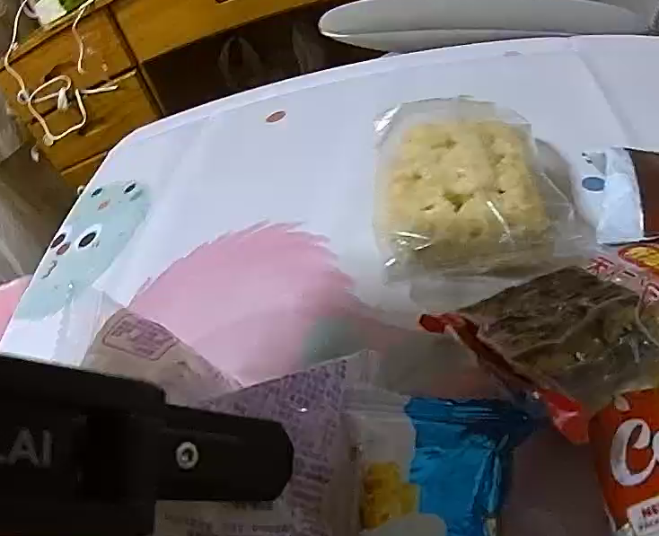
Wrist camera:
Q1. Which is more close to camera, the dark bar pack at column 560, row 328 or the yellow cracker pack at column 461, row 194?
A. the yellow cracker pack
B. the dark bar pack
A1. B. the dark bar pack

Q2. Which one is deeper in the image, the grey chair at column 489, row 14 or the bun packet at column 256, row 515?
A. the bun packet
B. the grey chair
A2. B. the grey chair

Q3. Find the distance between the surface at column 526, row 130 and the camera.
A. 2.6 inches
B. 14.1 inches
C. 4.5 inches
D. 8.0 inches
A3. D. 8.0 inches

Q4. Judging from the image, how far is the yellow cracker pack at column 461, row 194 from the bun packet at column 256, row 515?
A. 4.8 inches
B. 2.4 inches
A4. A. 4.8 inches

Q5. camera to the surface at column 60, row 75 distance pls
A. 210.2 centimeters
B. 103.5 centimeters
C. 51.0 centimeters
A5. B. 103.5 centimeters

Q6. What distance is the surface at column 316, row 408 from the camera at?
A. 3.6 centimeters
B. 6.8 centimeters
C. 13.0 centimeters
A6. C. 13.0 centimeters

